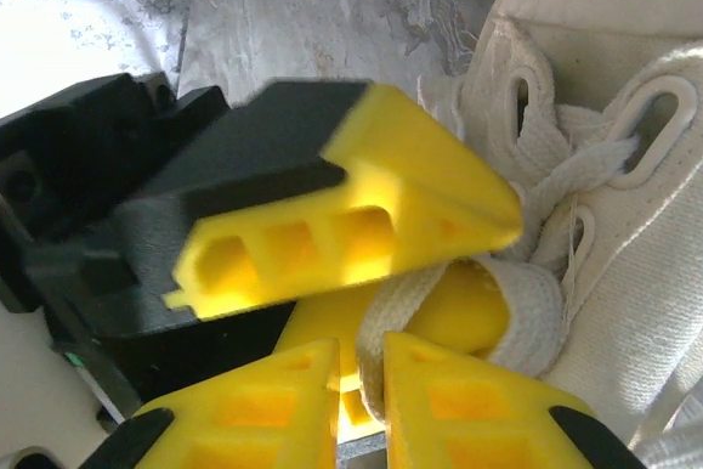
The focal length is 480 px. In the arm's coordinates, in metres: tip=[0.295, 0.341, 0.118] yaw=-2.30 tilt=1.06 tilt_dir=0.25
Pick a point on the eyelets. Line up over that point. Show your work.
Eyelets: pixel (658, 117)
Spot straight below the gripper: (364, 356)
Offset right in the image ≈ 0.037 m
Offset up in the image ≈ 0.045 m
Image right, in the arm's axes = (cos(yaw), sin(yaw)) = (cos(-2.30), sin(-2.30)) = (-0.666, -0.746)
Image up, in the arm's axes = (-sin(yaw), cos(yaw)) = (0.746, -0.666)
Move = offset right * image right + offset up * image up = 0.037 * (-0.666, -0.746) + 0.045 * (0.746, -0.666) = (0.009, -0.058) m
Target = tip + move = (0.295, 0.341) + (0.009, -0.058) = (0.304, 0.283) m
Length of the move = sqrt(0.009^2 + (-0.058)^2) = 0.059 m
Lined up before the move (within 0.02 m)? 0.059 >= 0.02, so no
